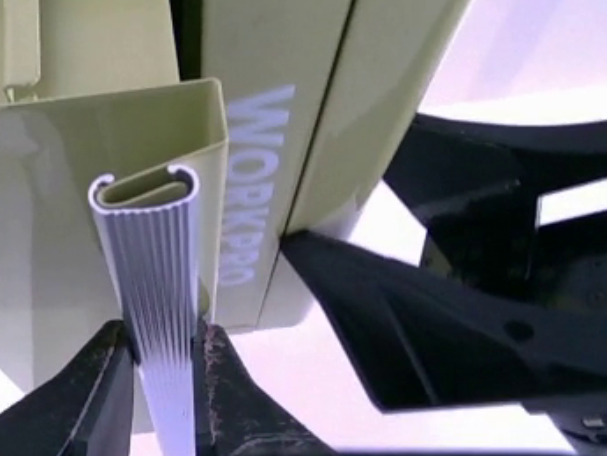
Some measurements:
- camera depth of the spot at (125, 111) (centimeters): 10
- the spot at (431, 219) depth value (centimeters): 32
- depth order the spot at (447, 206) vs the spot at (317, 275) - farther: spot at (447, 206)
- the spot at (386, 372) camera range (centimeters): 26
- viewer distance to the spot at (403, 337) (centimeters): 25
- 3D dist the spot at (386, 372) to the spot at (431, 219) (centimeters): 9
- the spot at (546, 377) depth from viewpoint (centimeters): 22
